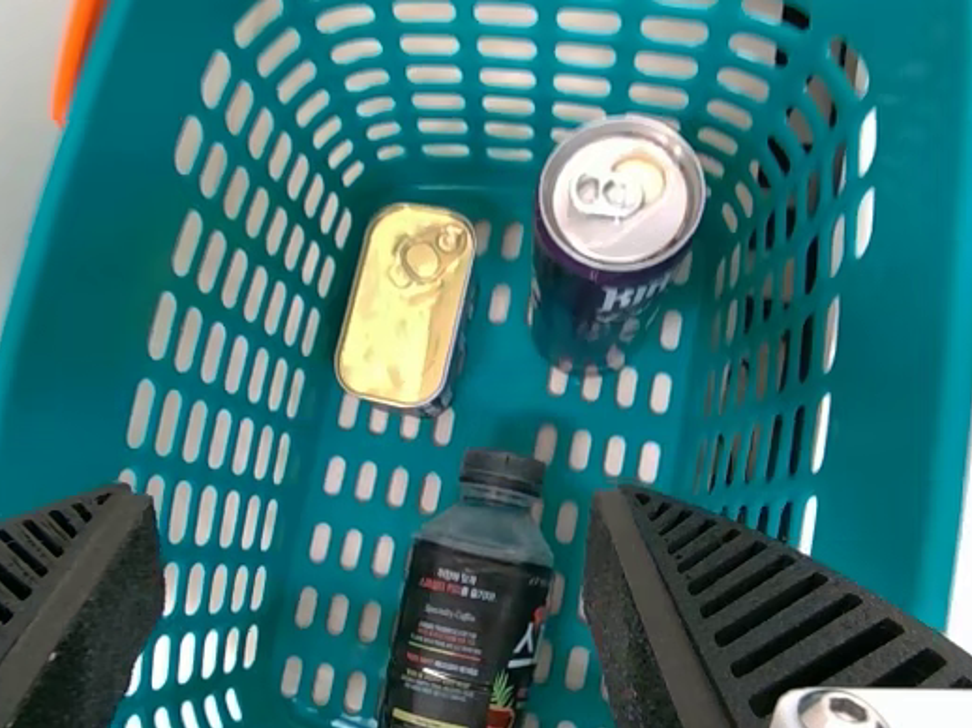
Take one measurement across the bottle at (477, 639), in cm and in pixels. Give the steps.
Real size ~ 6.1 cm
Endpoints: (397, 623), (535, 651)
Size in the image = sqrt((535 - 397)**2 + (651 - 623)**2) = 141 px
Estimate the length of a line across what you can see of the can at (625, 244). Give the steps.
Real size ~ 5.1 cm
Endpoints: (534, 238), (688, 249)
Size in the image = sqrt((688 - 534)**2 + (249 - 238)**2) = 154 px
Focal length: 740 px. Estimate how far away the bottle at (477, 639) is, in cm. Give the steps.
Depth = focal length * real size / size in the image = 740 * 6.1 / 141 = 32.0 cm
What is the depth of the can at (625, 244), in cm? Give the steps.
Depth = focal length * real size / size in the image = 740 * 5.1 / 154 = 24.5 cm
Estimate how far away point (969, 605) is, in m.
0.224
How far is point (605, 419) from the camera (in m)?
0.384
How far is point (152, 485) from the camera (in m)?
0.281
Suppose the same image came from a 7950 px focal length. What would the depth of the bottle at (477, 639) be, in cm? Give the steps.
Depth = focal length * real size / size in the image = 7950 * 6.1 / 141 = 343.9 cm
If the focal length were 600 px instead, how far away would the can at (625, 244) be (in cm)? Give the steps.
Depth = focal length * real size / size in the image = 600 * 5.1 / 154 = 19.9 cm
